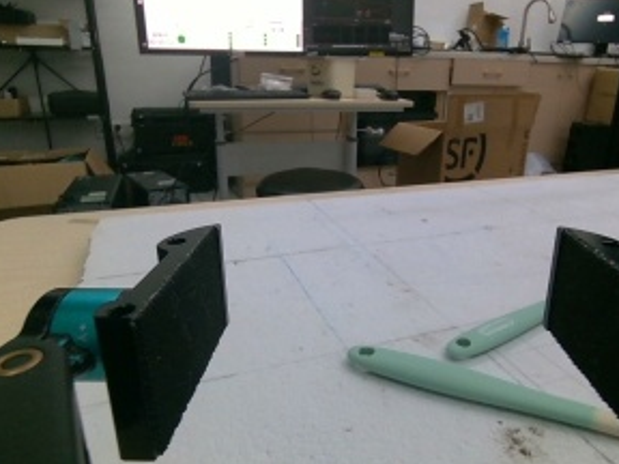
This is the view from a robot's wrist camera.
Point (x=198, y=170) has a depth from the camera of 2.747 m.
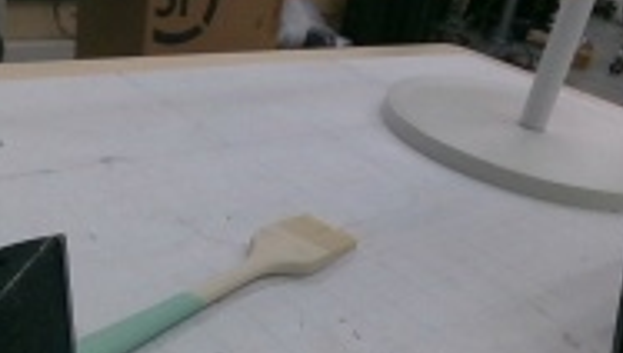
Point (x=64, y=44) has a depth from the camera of 2.672 m.
